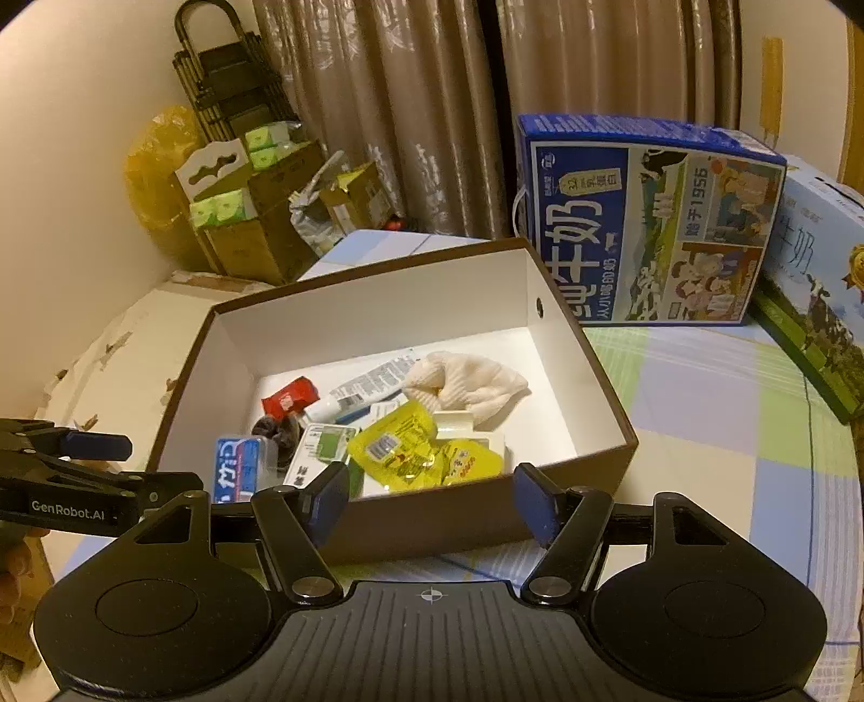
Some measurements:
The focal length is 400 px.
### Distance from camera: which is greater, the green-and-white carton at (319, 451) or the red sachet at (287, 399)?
The red sachet is the farther one.

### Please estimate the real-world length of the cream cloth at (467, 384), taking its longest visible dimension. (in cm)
About 9.5 cm.

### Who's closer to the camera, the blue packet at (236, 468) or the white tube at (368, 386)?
the blue packet

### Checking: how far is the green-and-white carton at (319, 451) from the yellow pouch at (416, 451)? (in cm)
My estimate is 9.4 cm.

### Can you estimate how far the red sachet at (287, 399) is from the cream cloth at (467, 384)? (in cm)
Just about 19.1 cm.

